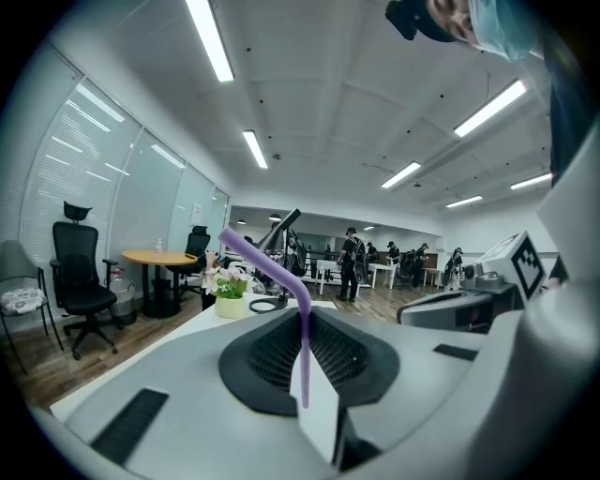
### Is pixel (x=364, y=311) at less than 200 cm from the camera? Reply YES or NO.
NO

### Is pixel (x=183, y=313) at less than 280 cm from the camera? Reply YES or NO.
YES

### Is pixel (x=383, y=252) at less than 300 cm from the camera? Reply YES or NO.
NO

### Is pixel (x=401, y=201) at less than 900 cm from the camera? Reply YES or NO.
YES

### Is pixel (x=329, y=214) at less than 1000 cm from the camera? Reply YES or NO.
YES

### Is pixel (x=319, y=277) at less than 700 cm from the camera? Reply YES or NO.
YES

